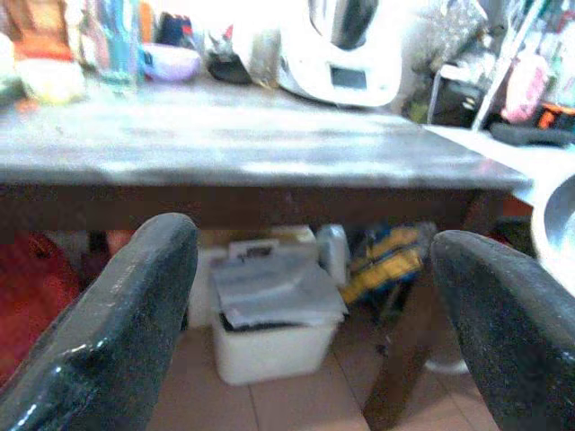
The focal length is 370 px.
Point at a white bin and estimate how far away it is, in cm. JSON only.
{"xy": [252, 356], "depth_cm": 90.0}
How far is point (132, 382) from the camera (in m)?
0.063
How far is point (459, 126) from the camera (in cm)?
94.4
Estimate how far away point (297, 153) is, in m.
0.493
